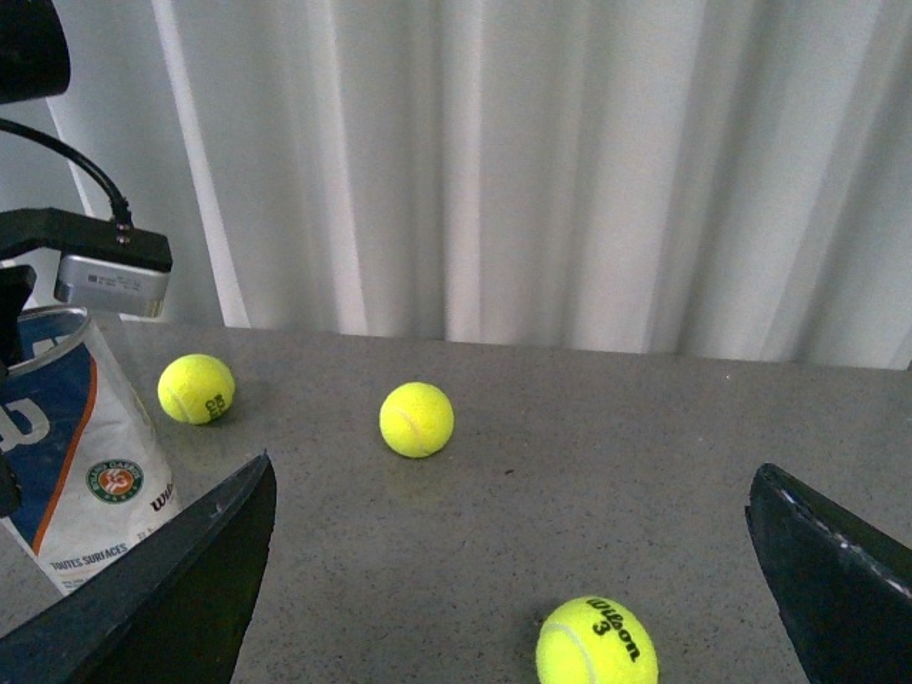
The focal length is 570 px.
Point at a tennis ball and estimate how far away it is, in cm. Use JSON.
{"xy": [593, 641], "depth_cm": 30.4}
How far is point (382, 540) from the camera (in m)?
0.442
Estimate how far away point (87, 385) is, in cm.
27.5
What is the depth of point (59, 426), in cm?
27.0
